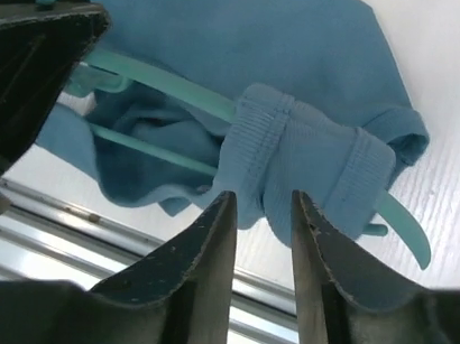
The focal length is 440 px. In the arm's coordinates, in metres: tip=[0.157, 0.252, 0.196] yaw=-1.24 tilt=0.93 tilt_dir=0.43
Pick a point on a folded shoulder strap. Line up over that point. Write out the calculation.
Folded shoulder strap: at (302, 158)
Spot straight below the gripper: (277, 189)
Gap right in the image ≈ 0.011 m
Gap up in the image ≈ 0.014 m
Image right, in the arm's axes = (cos(yaw), sin(yaw)) = (cos(-1.24), sin(-1.24)) = (0.325, -0.946)
Image up, in the arm's axes = (-sin(yaw), cos(yaw)) = (0.946, 0.325)
Move = gap right × image right + gap up × image up = 0.011 × (0.325, -0.946) + 0.014 × (0.946, 0.325) = (0.017, -0.006) m
New position = tip + move = (0.157, 0.252) + (0.017, -0.006) = (0.174, 0.246) m
Length of the move = √(0.017² + (-0.006)²) = 0.018 m
Lined up before the move (within 0.02 m)? 0.018 < 0.02, so yes
